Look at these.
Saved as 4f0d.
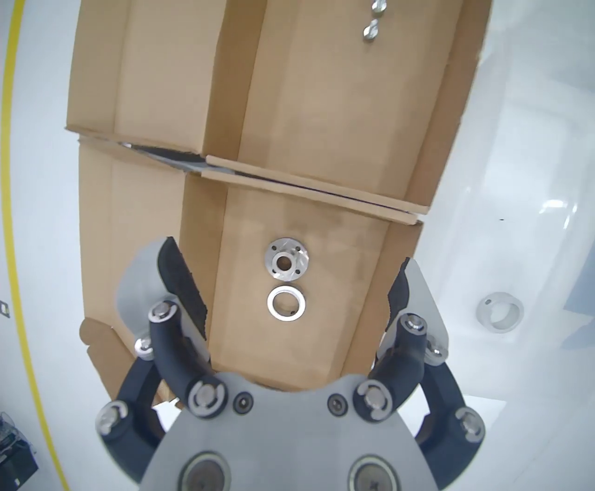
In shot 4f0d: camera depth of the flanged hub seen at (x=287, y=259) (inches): 11.0
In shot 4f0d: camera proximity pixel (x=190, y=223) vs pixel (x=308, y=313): pixel (x=190, y=223)
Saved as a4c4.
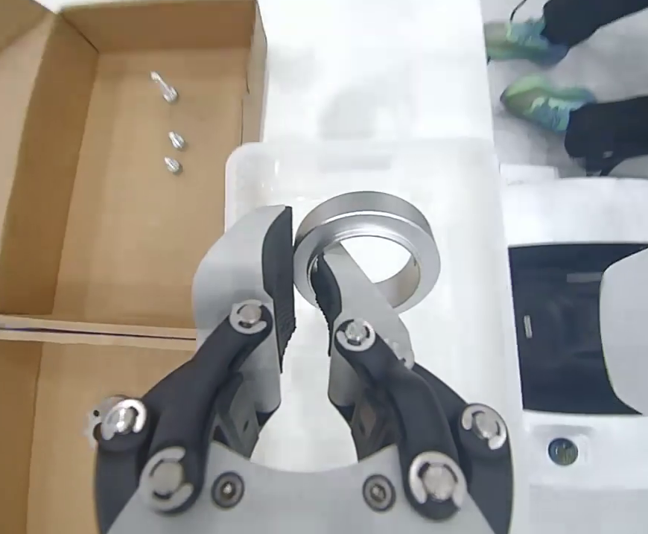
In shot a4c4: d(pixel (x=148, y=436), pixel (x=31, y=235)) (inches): 14.0
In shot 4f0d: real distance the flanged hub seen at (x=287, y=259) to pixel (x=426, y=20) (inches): 11.6
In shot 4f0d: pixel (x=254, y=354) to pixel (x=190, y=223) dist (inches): 8.3
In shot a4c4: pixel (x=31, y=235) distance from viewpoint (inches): 12.6
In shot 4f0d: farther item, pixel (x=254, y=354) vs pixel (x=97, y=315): pixel (x=97, y=315)
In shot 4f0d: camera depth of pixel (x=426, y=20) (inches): 8.1
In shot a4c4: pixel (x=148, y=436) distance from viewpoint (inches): 2.8
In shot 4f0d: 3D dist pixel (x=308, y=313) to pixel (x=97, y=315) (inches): 15.8
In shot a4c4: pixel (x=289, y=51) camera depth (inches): 14.8
